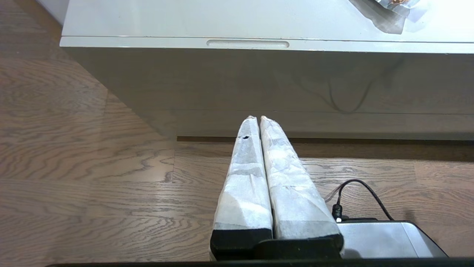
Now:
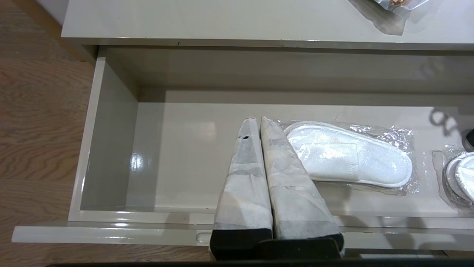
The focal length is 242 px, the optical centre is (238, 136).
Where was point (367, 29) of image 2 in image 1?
[366, 28]
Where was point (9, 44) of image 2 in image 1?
[9, 44]
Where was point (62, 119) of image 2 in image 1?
[62, 118]
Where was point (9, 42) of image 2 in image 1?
[9, 42]
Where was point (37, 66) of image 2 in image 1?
[38, 66]
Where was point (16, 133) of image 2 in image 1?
[17, 132]
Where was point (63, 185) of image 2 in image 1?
[63, 185]
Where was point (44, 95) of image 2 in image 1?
[44, 94]
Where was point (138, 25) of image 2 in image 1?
[138, 24]
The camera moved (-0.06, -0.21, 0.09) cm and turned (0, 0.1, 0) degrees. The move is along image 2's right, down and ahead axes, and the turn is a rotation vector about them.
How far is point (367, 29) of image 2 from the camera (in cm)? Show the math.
Same point in image 1: (366, 28)
Lens distortion: small
With the camera's turn undone = (366, 28) rotated by (0, -0.1, 0) degrees = (365, 28)
Disparity in x = 365 − 367 = -2 px, too small to triangulate
Depth by eye ≈ 37.1 cm
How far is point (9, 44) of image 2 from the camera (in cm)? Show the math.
Same point in image 1: (9, 44)
Lens distortion: small
With the camera's turn undone = (9, 44) rotated by (0, -0.1, 0) degrees = (8, 44)
Disparity in x = 8 − 9 = -1 px, too small to triangulate
Depth by eye ≈ 106.7 cm
